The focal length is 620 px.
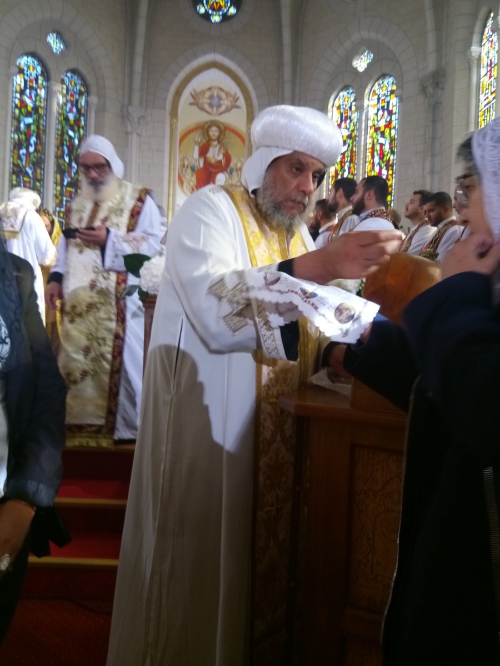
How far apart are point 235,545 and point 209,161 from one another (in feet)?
52.4

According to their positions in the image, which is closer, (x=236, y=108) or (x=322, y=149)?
(x=322, y=149)

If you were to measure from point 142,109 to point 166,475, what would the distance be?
46.6ft

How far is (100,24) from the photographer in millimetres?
14016

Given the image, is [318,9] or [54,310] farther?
[318,9]

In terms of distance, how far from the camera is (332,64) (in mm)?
14062

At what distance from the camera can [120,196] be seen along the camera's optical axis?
4410 mm

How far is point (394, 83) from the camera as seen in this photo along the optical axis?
1323 centimetres

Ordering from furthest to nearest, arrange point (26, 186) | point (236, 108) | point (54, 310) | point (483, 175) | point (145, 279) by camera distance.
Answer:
point (236, 108)
point (26, 186)
point (54, 310)
point (145, 279)
point (483, 175)

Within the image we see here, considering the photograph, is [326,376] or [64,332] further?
[64,332]

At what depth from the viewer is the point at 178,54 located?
15125mm

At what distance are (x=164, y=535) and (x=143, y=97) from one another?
14.6 meters

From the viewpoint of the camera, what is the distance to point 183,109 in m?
16.4

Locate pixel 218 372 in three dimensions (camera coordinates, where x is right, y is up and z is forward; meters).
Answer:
(-0.10, -0.13, 2.02)

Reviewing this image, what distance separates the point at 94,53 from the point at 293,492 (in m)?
14.2

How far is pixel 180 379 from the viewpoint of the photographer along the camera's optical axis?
2039 millimetres

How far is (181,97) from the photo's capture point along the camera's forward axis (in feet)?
51.1

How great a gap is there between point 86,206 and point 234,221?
265 centimetres

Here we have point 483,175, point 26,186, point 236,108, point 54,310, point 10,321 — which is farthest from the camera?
point 236,108

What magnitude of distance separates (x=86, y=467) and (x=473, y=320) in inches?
136

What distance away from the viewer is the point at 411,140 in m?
12.4

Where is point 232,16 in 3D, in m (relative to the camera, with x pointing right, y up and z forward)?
(-0.43, 7.82, 15.21)

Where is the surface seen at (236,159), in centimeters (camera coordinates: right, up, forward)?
(-36, 485, 1720)
